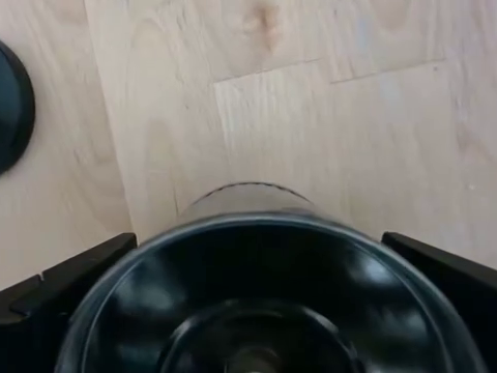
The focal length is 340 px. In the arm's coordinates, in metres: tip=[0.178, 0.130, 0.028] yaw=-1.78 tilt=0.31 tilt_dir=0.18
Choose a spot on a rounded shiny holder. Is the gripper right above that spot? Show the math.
Rounded shiny holder: pixel (269, 285)
Spot straight below the gripper: (258, 245)
Offset right in the picture ≈ 0.003 m
Offset up in the picture ≈ -0.006 m
Picture right, in the arm's axes = (cos(yaw), sin(yaw)) = (cos(-1.78), sin(-1.78)) = (-0.208, -0.978)
Picture up, in the arm's axes = (-sin(yaw), cos(yaw)) = (0.978, -0.208)
Move = offset right * picture right + offset up * picture up = 0.003 * (-0.208, -0.978) + (-0.006) * (0.978, -0.208) = (-0.006, -0.002) m
Goal = tip + move = (0.178, 0.130) + (-0.006, -0.002) = (0.172, 0.128) m
Length of the move = sqrt((-0.006)^2 + (-0.002)^2) = 0.006 m
Lined up (within 0.02 m)? 0.006 < 0.02, so yes
